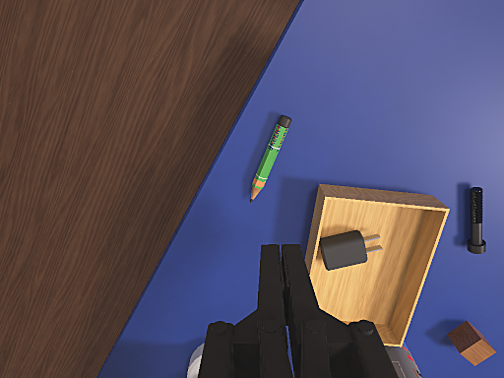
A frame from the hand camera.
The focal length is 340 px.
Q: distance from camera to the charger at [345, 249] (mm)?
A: 320 millimetres, roughly.
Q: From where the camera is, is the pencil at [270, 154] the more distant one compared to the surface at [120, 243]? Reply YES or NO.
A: NO
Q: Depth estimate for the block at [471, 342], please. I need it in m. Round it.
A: About 0.36 metres from the camera.
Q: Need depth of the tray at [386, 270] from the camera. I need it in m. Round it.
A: It's 0.35 metres away.
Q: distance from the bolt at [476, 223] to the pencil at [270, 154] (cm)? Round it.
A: It comes to 21 centimetres.
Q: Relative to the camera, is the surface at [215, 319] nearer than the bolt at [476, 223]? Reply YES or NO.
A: NO
